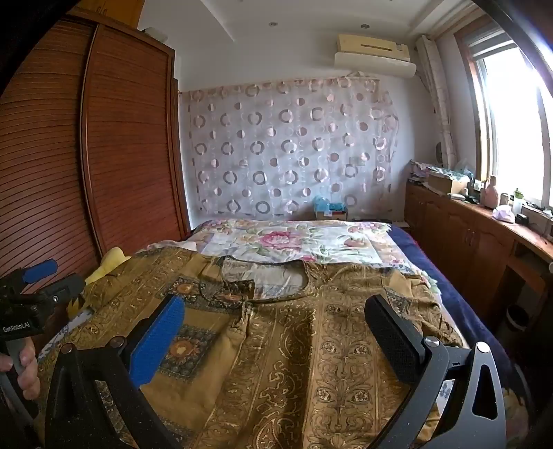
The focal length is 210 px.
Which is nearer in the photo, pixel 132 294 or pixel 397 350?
pixel 397 350

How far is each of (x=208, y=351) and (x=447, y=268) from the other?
1.686 meters

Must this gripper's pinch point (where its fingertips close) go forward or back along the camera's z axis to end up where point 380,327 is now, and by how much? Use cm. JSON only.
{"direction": "back", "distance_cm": 4.6}

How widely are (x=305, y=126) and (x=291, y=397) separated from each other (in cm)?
208.7

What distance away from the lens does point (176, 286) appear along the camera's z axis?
0.384 m

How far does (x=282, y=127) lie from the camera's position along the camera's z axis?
1.887 meters

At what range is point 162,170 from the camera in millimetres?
1139

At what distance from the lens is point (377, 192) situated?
6.499 ft

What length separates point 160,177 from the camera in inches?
44.40

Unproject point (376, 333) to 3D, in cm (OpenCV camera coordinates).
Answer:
(4.6, 4.4, 8.6)

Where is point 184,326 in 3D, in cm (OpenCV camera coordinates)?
(-14.4, 13.8, 29.5)

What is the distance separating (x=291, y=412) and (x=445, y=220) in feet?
5.640

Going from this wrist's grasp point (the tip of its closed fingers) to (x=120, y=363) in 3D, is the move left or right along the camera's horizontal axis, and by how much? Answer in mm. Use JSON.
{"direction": "left", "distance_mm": 53}

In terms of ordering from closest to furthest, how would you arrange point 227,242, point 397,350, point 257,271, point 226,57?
point 397,350 < point 257,271 < point 227,242 < point 226,57

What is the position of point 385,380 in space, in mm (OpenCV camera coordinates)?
(122, 161, 182)

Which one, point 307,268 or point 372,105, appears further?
point 372,105

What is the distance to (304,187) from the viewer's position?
2086 mm

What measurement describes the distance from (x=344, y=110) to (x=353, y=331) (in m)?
2.060

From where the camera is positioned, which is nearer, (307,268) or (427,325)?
(427,325)

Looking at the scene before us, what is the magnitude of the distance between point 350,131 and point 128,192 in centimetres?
188.4

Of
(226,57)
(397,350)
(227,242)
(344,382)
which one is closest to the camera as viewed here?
(397,350)

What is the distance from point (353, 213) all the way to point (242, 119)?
1456mm

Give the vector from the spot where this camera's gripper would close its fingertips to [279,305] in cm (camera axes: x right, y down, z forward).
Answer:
(0.3, 7.2, 20.4)

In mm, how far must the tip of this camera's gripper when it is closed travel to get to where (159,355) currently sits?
78

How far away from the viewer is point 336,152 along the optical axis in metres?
1.913

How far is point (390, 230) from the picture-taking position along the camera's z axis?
1.298m

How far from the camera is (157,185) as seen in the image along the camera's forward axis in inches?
43.50
